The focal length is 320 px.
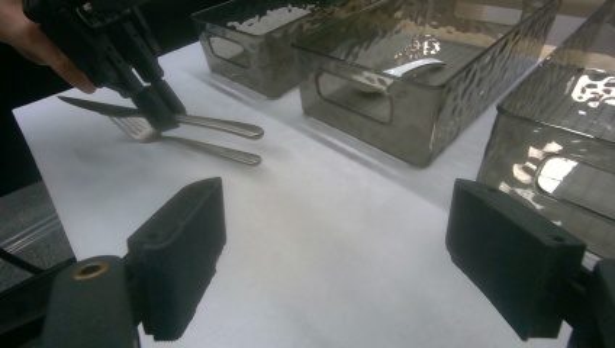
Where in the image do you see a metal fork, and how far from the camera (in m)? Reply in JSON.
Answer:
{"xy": [189, 142], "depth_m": 0.326}

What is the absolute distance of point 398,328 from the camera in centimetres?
17.6

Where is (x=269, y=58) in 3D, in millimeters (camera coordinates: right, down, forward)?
(-41, -126, 342)

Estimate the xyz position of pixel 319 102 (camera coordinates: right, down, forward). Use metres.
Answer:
(0.013, -0.071, 0.311)

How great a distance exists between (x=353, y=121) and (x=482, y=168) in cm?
11.6

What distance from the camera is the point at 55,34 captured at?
0.22 m

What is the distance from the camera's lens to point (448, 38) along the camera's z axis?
439 millimetres

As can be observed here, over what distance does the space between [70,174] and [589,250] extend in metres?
0.43

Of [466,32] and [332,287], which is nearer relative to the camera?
[332,287]

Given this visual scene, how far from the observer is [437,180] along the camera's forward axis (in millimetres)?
254

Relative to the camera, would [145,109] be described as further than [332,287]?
Yes

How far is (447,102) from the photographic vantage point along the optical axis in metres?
0.23

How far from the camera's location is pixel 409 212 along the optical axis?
23.4 cm

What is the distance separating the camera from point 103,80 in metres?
0.24

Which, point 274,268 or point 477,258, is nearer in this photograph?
point 477,258

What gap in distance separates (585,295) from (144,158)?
34.1 cm

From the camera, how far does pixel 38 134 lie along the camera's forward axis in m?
0.38

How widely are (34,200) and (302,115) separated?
1.51 m
